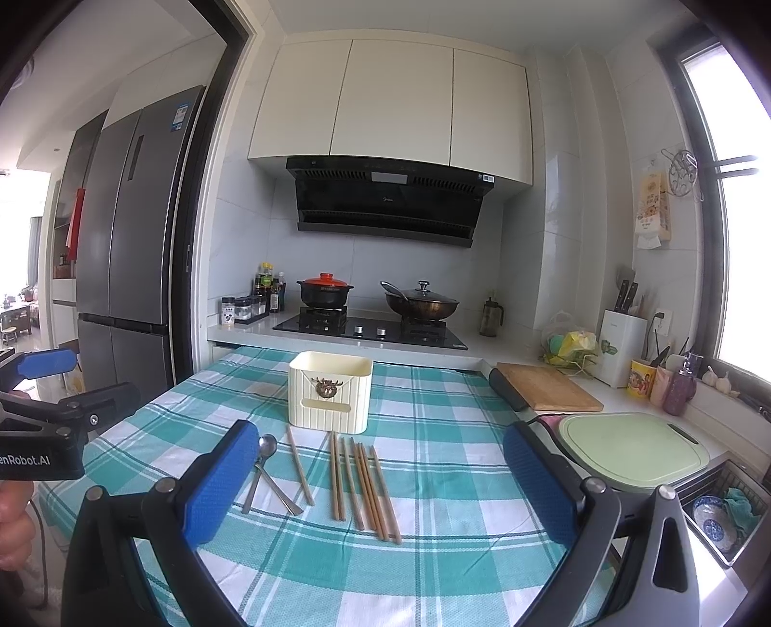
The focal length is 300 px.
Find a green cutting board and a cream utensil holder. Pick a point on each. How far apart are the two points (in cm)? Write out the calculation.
Green cutting board: pixel (622, 447), depth ~ 38.5 cm
Cream utensil holder: pixel (330, 388), depth ~ 53.9 cm
Gap in the image plane ~ 55.7 cm
Depth gap = 53.9 - 38.5 = 15.4 cm
Total distance = sqrt(gap in the image plane**2 + depth gap**2) = sqrt(55.7**2 + 15.4**2) = 57.8 cm
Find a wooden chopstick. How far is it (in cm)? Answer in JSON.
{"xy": [397, 534], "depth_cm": 31.8}
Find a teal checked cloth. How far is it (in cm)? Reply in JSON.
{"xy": [475, 558], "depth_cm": 27.6}
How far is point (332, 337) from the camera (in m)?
1.070
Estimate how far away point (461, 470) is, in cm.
46.8
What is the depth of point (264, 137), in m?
1.031
